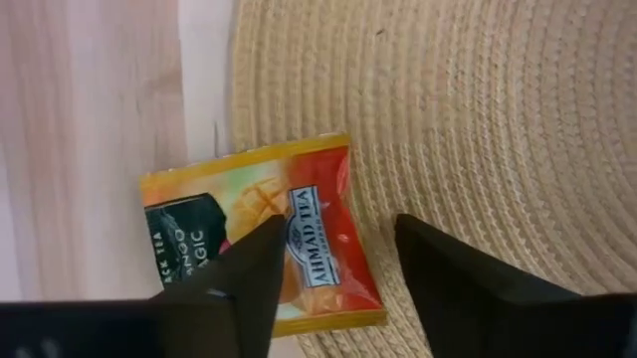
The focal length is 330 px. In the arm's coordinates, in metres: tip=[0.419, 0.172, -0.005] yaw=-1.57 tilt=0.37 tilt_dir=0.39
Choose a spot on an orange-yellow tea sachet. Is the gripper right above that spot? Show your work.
Orange-yellow tea sachet: pixel (311, 237)
Spot straight below the gripper: (349, 233)
Error right in the image: about -0.011 m
Error up in the image: about 0.000 m
Image right, in the arm's axes = (cos(yaw), sin(yaw)) = (cos(-1.57), sin(-1.57)) = (0.001, -1.000)
Image up, in the arm's axes = (-sin(yaw), cos(yaw)) = (1.000, 0.001)
Move = error right * image right + error up * image up = -0.011 * (0.001, -1.000) + 0.000 * (1.000, 0.001) = (0.000, 0.011) m
Target = tip + move = (0.419, 0.172) + (0.000, 0.011) = (0.419, 0.183) m
Length of the move = sqrt(0.000^2 + 0.011^2) = 0.011 m
Lined up (within 0.02 m)? 0.011 < 0.02, so yes
